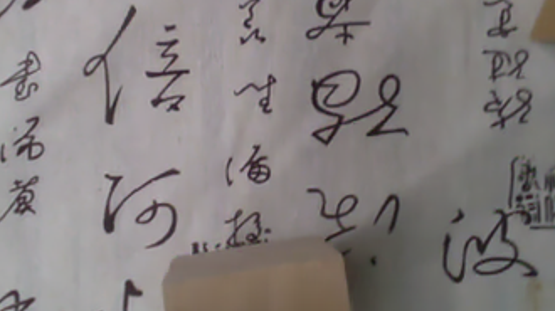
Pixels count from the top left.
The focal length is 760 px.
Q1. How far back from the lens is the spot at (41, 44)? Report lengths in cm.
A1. 32.5 centimeters.

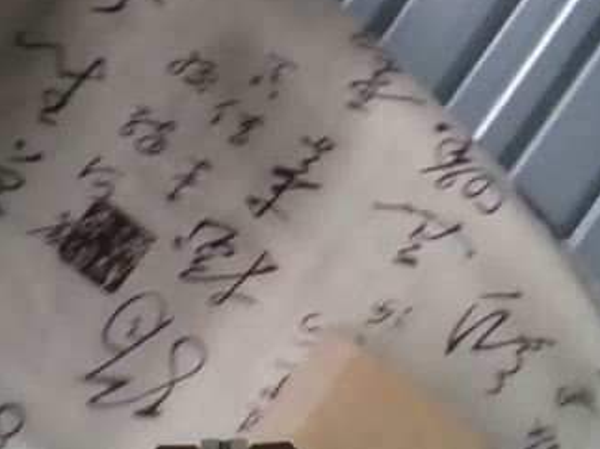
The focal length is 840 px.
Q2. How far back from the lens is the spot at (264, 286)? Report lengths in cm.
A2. 35.2 centimeters.

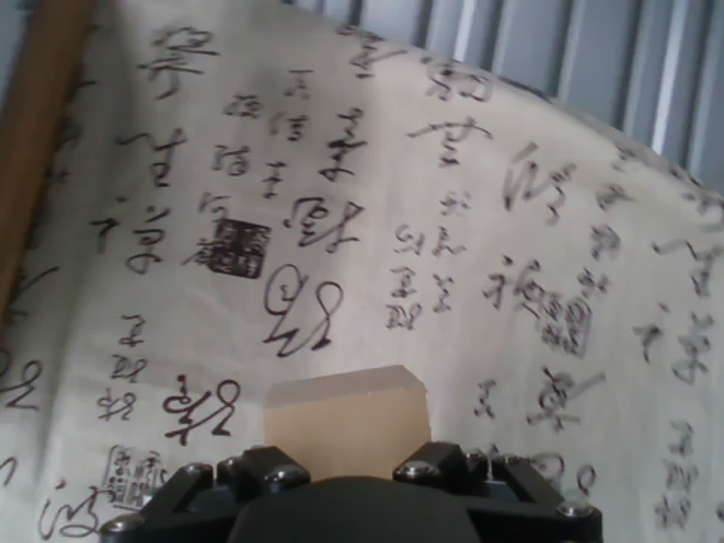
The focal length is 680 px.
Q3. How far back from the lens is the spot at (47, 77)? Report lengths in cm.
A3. 36.7 centimeters.

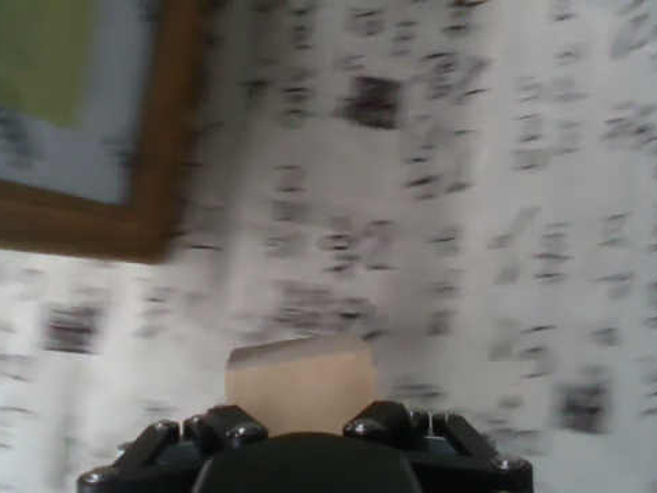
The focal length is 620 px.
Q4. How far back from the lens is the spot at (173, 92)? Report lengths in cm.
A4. 32.7 centimeters.

